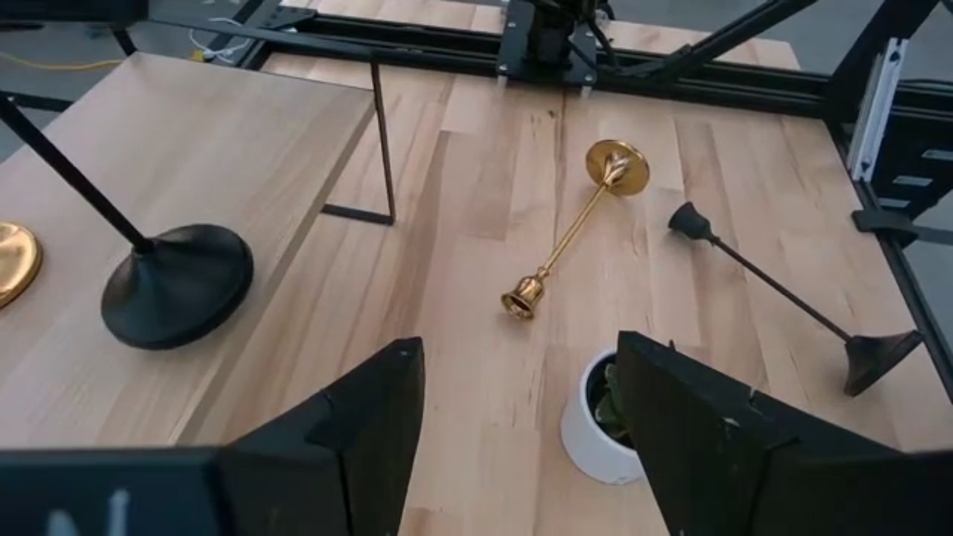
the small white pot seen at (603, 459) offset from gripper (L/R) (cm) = right by 6.9
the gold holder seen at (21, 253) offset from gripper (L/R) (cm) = left by 24.8
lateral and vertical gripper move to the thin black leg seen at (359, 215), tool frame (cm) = left by 13.0 / down by 5.3
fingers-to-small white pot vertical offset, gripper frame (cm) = down by 16.4
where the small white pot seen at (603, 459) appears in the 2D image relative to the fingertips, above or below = below
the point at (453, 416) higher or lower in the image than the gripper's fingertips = lower
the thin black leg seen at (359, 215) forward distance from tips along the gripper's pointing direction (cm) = 36.7
